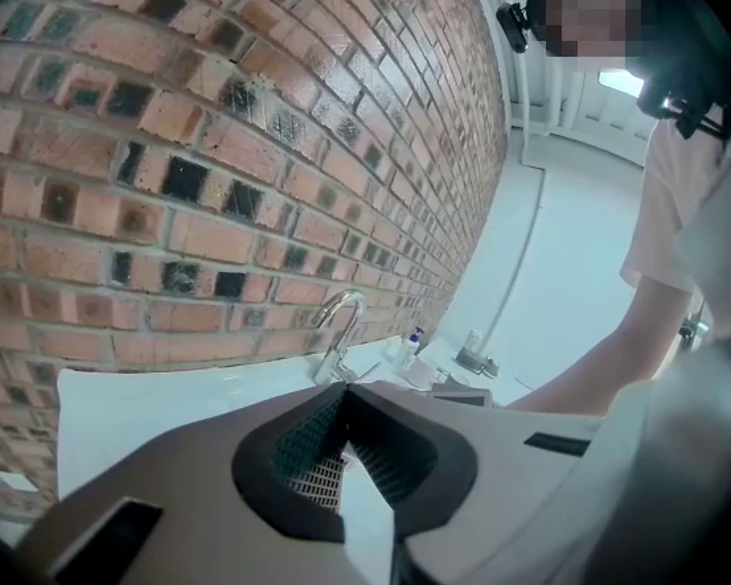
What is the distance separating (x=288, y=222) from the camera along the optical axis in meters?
0.288

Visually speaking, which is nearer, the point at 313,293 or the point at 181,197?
the point at 181,197

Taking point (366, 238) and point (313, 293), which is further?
point (366, 238)

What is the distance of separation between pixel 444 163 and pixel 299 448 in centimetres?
76.2

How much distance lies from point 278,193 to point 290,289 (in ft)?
0.565

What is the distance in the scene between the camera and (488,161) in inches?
37.67

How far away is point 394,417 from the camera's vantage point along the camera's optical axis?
7.1cm

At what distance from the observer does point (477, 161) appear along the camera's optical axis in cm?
81.3

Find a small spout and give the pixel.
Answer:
(344, 330)

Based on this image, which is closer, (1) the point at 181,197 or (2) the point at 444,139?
(1) the point at 181,197

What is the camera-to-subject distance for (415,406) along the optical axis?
0.261 feet

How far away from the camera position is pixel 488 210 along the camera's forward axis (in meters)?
1.401

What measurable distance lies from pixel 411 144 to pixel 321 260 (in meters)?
0.363

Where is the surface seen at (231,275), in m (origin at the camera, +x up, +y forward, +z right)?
(0.024, 0.256, -0.196)

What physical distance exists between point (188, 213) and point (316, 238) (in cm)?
20.8

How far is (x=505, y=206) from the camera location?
54.42 inches

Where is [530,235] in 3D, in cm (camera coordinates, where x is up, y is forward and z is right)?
(42.5, 128.4, 129.3)

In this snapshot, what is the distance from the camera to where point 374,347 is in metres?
0.735
